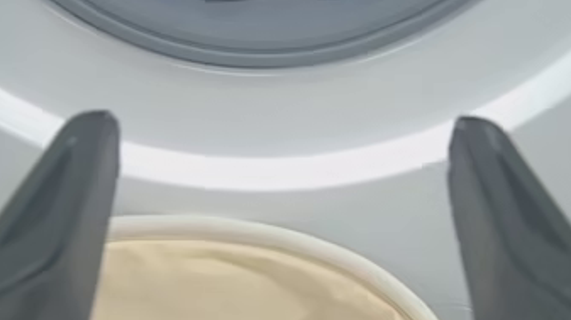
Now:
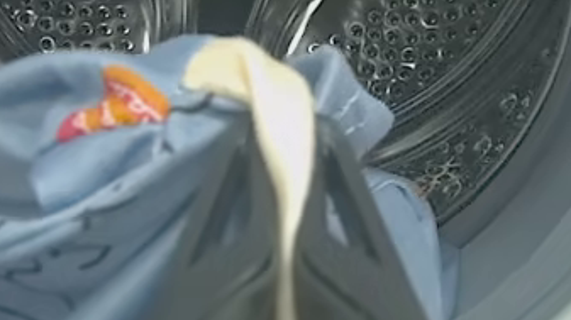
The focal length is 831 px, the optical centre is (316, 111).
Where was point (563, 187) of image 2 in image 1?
out of view
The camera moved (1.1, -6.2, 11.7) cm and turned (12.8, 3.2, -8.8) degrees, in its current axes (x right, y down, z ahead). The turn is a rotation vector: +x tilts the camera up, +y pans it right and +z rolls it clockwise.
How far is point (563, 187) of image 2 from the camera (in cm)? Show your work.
Same point in image 1: out of view, so can't triangulate
Estimated depth ≈ 31.2 cm
